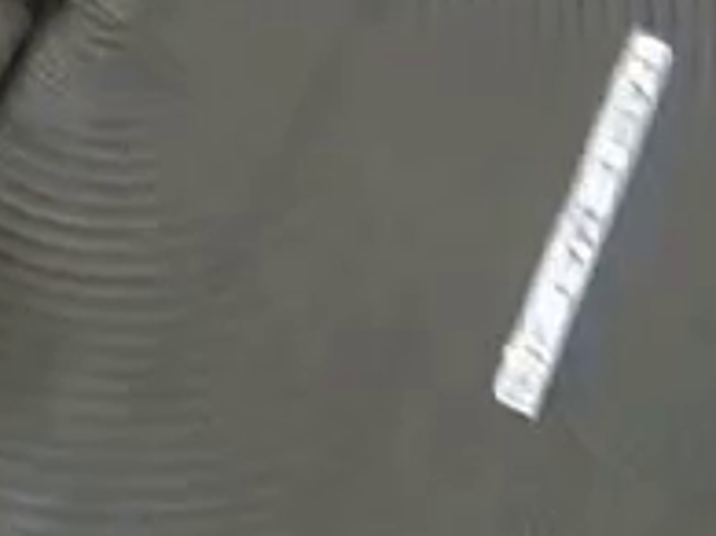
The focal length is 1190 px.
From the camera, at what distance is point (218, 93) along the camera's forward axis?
28.5 centimetres

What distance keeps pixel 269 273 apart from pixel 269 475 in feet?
0.151

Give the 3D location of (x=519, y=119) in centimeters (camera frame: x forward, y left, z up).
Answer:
(29.5, -3.5, 3.3)

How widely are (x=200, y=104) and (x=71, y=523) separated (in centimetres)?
10.2

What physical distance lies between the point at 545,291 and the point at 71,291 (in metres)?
0.106

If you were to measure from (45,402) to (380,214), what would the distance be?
0.285 feet

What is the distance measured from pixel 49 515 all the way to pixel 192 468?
0.033m

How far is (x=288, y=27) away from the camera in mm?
294

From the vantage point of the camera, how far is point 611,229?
0.289 m

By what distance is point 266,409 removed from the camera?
26.1 cm

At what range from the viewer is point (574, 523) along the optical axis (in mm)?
264

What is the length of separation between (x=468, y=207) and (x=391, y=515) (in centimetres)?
7.4

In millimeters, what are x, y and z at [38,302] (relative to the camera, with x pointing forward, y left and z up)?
(260, 71, -7)

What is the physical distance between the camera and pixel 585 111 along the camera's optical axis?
29.9 centimetres

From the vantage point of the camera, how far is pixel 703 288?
0.945 feet

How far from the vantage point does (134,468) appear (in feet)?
0.823

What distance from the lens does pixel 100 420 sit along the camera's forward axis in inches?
9.96

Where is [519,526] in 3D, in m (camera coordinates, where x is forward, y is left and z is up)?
(0.262, -0.033, -0.055)
